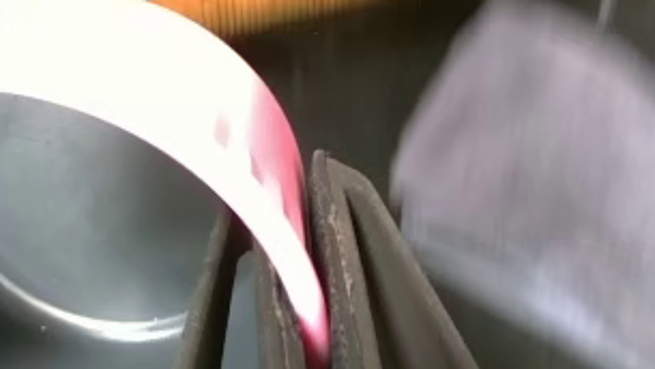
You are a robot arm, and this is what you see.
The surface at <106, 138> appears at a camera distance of eleven centimetres.
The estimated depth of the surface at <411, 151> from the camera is twenty-four centimetres.
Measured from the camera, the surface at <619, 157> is twenty-two centimetres away.
